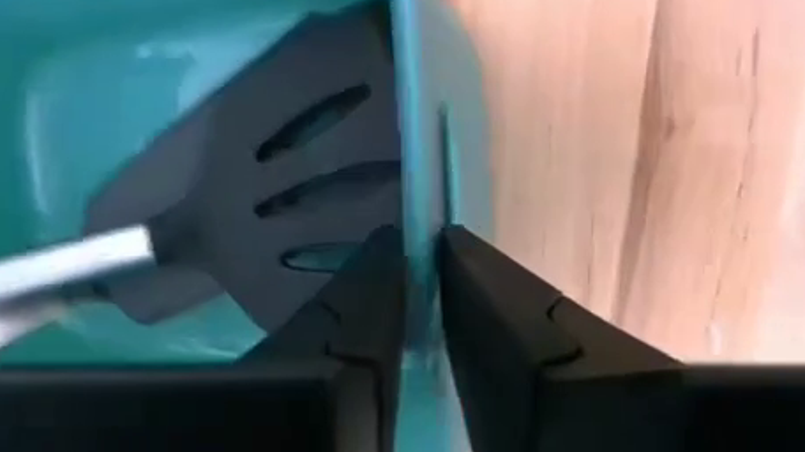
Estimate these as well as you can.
* **lateral correction for the black slotted spatula near 286,177:** left
